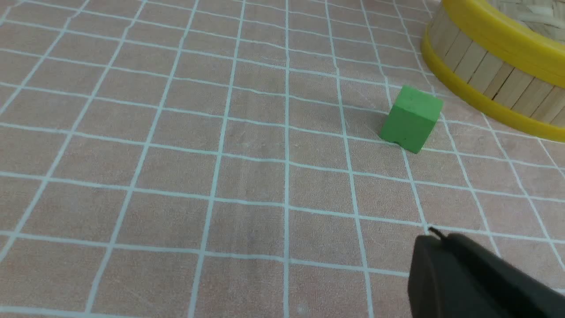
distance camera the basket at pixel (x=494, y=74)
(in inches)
Somewhere near 14.4 in.
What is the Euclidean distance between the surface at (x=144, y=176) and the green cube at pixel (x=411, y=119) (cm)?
Straight line: 19.8 cm.
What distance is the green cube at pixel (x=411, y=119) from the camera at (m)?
Looks like 0.306 m.
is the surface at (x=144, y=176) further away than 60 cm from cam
no
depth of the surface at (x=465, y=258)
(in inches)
Estimated at 3.9 in.
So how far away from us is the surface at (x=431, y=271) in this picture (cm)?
The surface at (x=431, y=271) sits about 9.5 cm away.
